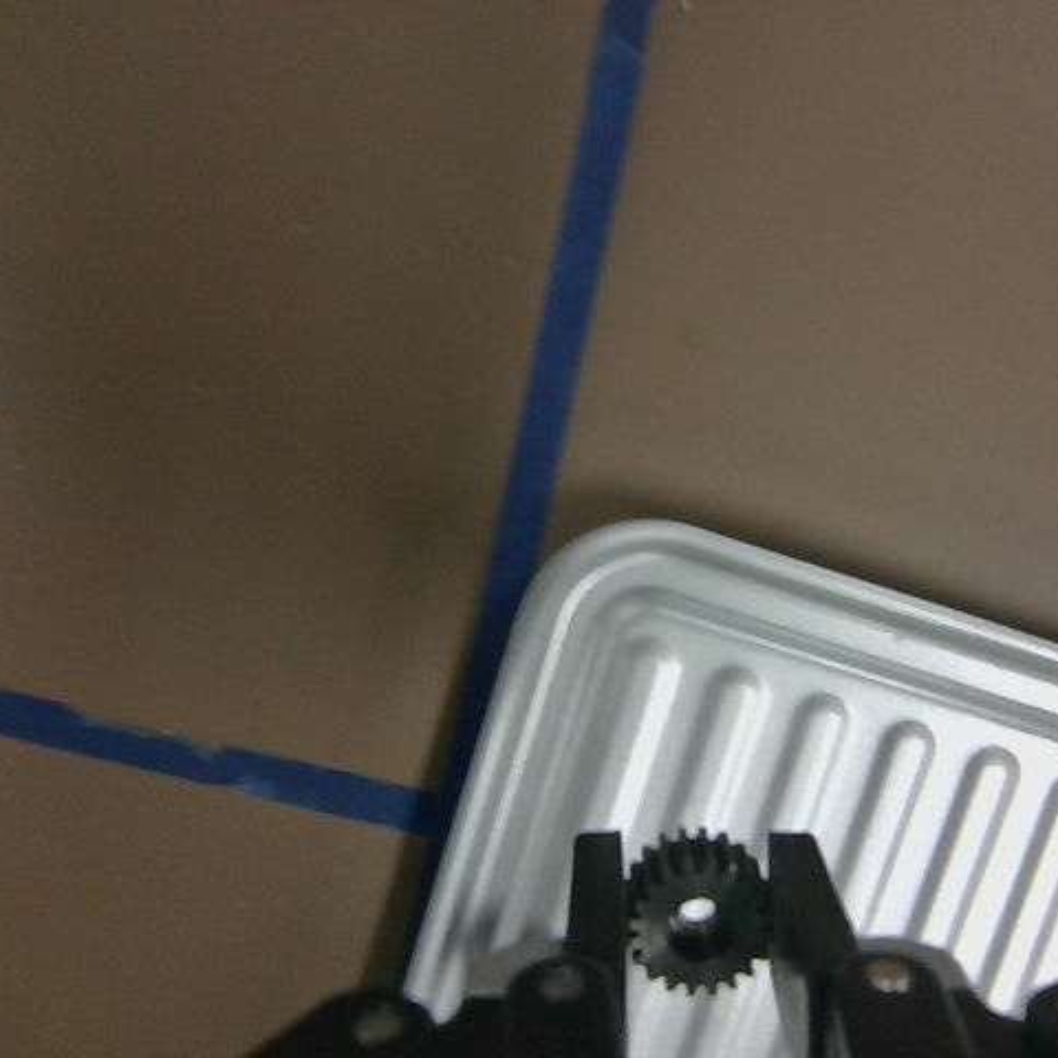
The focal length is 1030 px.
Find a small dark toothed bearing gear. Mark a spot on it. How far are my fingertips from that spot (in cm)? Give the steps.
Where the fingertips would meet: at (694, 898), depth ~ 16.0 cm
Small dark toothed bearing gear: at (699, 931), depth ~ 13.8 cm
Forward = object depth - fingertip depth = 13.8 - 16.0 = -2.2 cm
Right of the fingertips ~ -0.1 cm
Down from the fingertips ~ -0.3 cm
Straight-line distance = sqrt(forward**2 + right**2 + down**2) = sqrt((-2.2)**2 + (-0.1)**2 + (-0.3)**2) = 2.2 cm
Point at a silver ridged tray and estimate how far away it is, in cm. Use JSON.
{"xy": [1039, 810], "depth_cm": 22.6}
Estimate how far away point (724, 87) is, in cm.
20.7
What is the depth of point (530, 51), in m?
0.20
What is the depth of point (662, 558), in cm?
21.4
